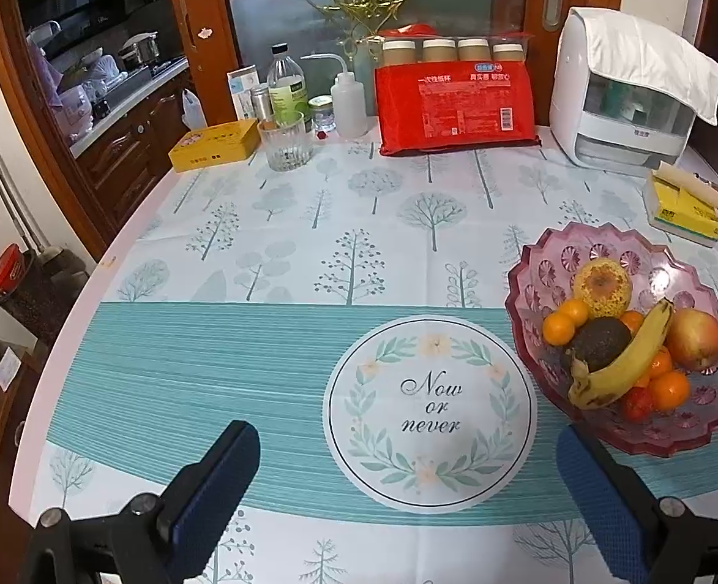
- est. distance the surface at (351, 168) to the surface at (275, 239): 7.7in.
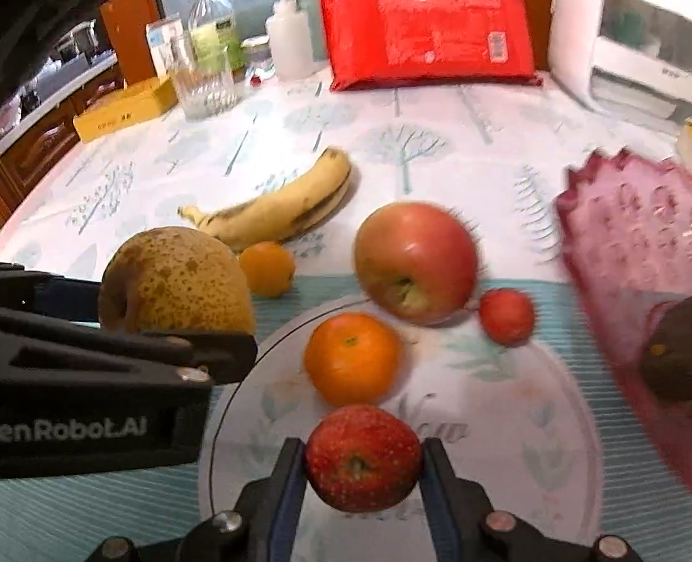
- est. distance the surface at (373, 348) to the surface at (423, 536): 3.5in.
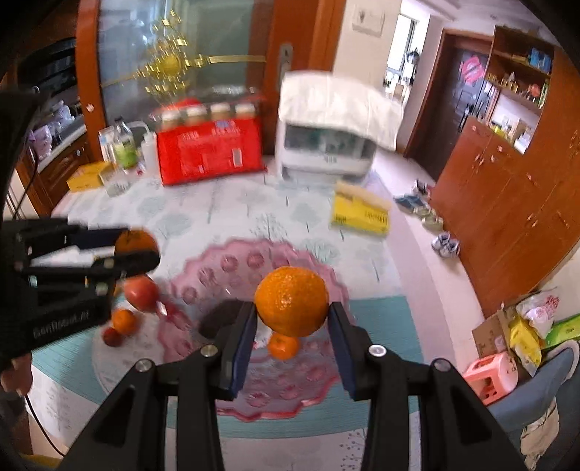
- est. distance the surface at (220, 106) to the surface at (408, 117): 122.5in.
